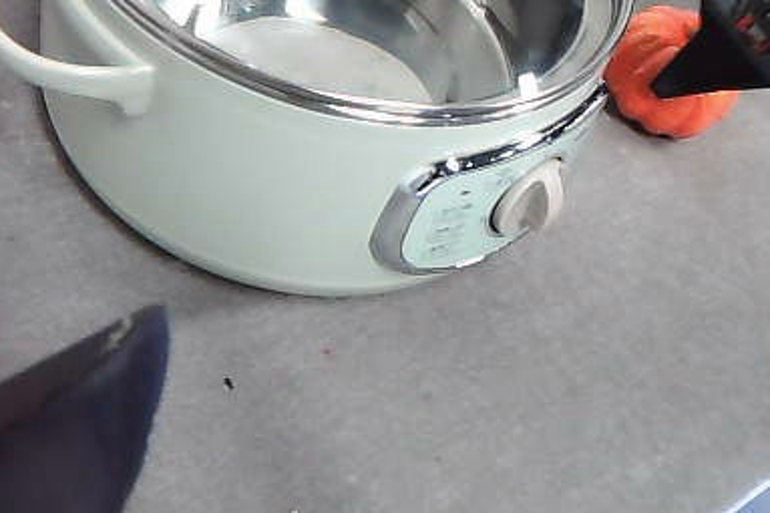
[request] Is a rightward sweep from the image centre the one that risks meeting the orange pumpkin?
1: yes 2: no
[reply] 1
[request] Of the right or left border of the picture, which does the orange pumpkin sit away from?
1: right 2: left
[reply] 2
